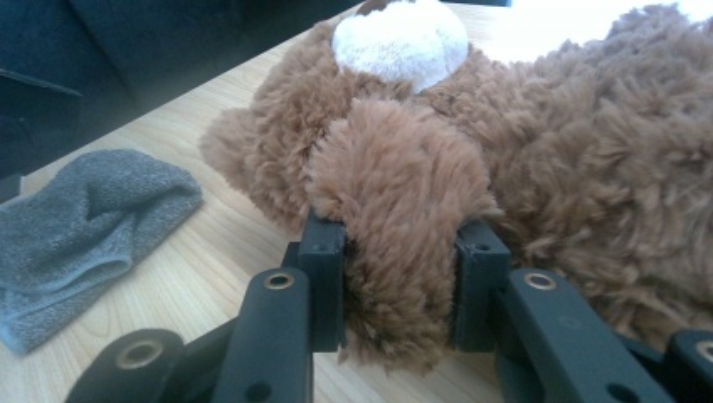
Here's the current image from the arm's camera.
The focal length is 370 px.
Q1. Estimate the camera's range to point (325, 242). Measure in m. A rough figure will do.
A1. 0.08

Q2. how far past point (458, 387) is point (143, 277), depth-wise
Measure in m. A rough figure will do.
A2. 0.08

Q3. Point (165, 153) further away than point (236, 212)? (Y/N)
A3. Y

